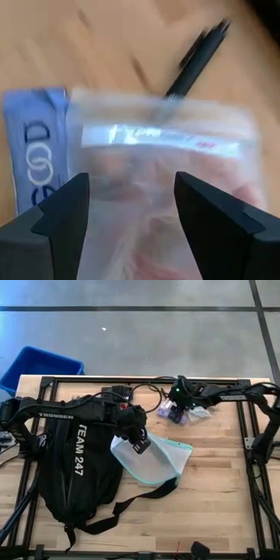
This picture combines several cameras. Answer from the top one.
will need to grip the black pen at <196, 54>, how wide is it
~1.3 cm
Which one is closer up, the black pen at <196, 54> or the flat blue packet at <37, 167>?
the flat blue packet
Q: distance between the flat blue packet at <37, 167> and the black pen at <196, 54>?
~11.2 cm
